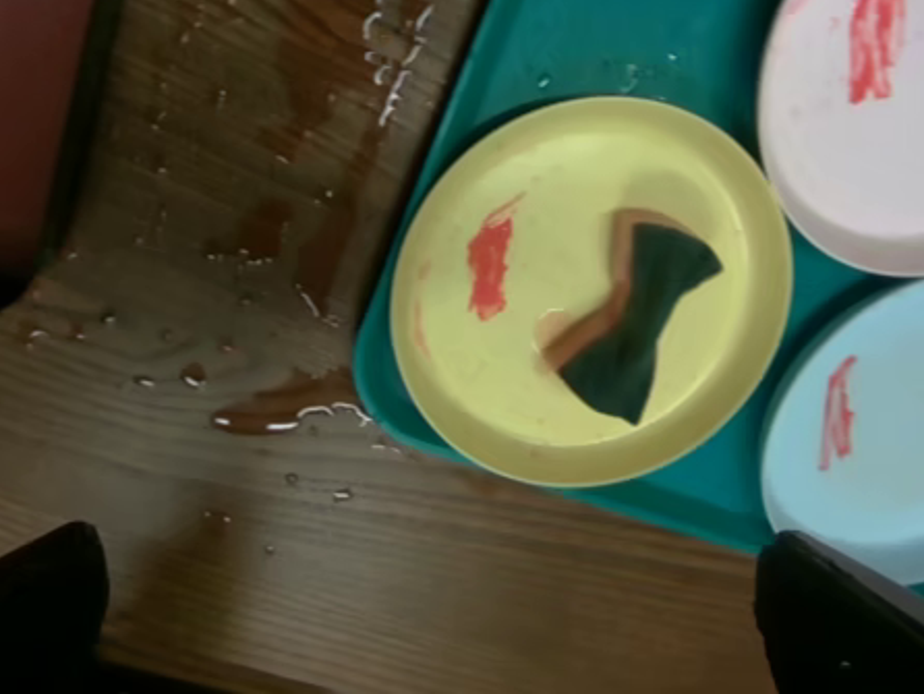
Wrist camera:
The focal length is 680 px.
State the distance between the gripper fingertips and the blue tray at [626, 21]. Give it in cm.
approx. 26.5 cm
